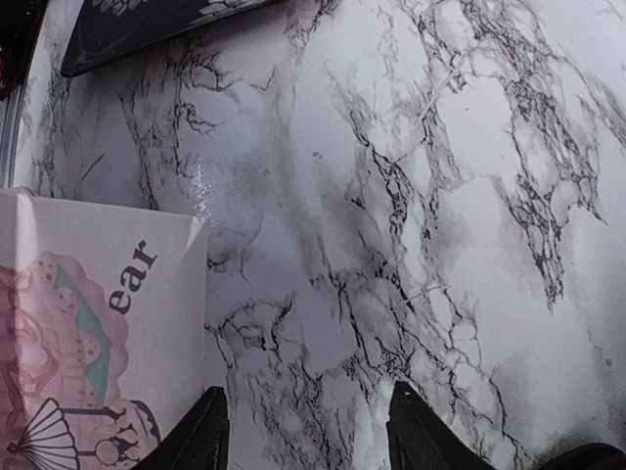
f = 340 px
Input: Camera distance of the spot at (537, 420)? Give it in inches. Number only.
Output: 5.1
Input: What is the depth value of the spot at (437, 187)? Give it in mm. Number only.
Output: 154
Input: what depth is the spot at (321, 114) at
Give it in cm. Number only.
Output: 16.9
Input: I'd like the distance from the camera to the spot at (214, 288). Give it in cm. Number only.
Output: 17.4
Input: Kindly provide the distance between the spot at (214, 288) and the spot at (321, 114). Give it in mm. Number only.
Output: 108
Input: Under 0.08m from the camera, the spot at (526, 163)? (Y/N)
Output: N
